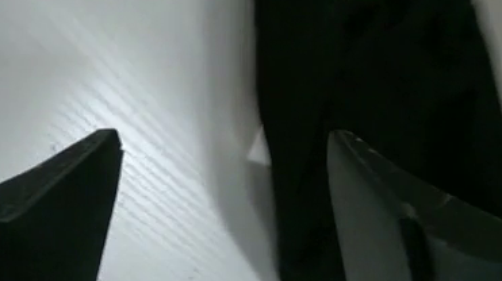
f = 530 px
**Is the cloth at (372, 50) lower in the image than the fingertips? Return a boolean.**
False

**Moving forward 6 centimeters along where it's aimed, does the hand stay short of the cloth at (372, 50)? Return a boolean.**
True

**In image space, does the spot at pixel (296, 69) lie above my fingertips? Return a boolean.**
True

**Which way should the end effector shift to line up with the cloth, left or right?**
right

